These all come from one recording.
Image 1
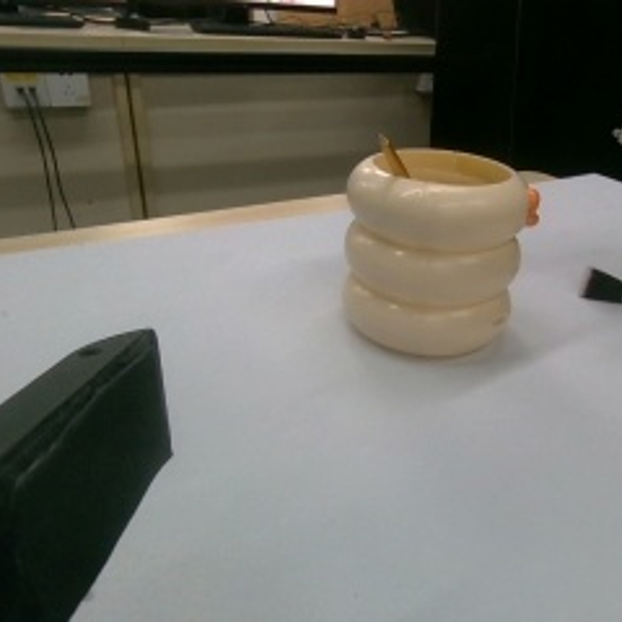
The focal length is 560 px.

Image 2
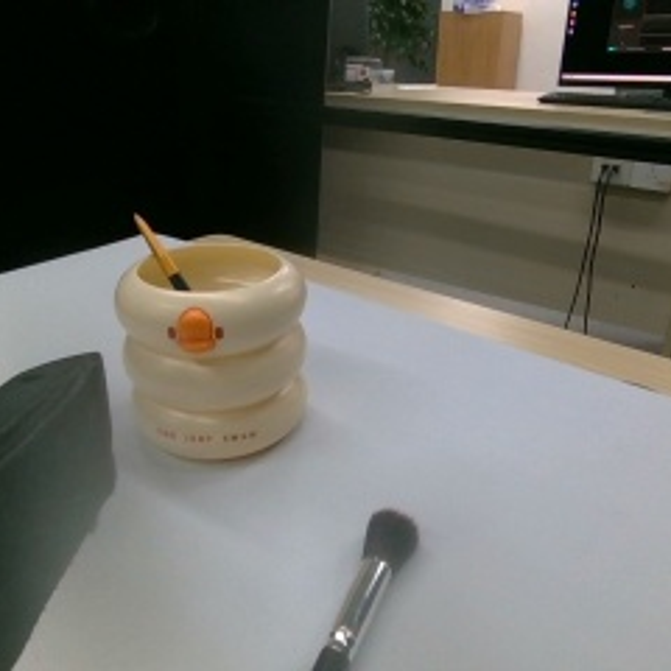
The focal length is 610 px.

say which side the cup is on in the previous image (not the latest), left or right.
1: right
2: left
1
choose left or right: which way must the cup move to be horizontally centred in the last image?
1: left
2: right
2
